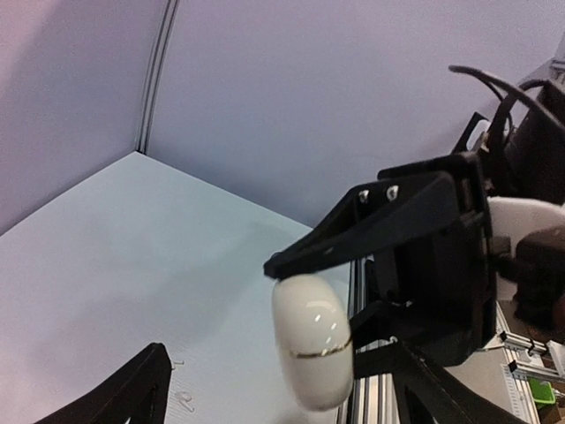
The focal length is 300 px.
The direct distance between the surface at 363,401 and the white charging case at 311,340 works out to 47.1 cm.
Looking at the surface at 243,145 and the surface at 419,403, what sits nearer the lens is the surface at 419,403.
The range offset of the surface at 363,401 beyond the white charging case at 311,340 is 34.4 cm.
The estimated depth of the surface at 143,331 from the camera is 41.3 cm.
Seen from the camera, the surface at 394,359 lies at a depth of 10.4 cm.
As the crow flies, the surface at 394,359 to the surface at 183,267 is 51.1 cm.
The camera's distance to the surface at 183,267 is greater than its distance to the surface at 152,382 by 47.4 cm.
